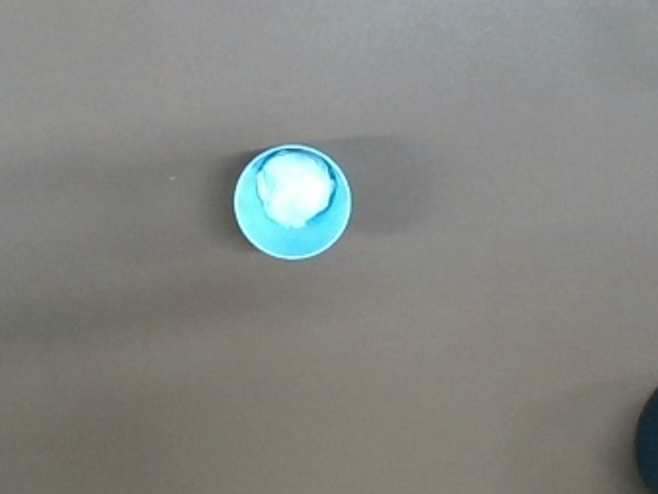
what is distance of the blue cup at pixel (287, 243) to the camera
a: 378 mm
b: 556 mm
b
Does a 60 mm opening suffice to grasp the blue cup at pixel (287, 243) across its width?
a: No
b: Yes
a
